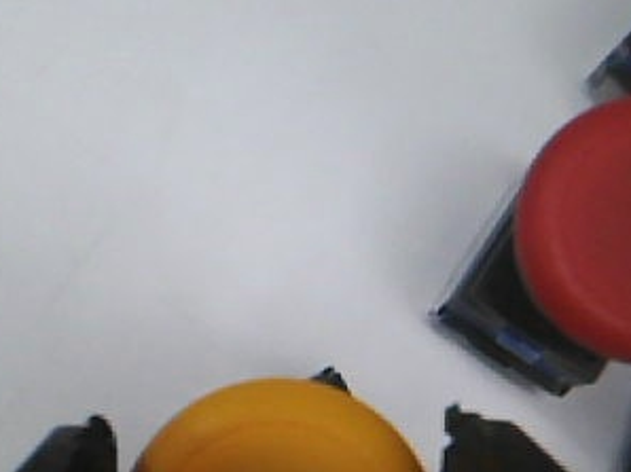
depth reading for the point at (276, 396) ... 5 inches
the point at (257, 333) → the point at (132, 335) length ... 1 inch
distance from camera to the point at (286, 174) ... 9 inches
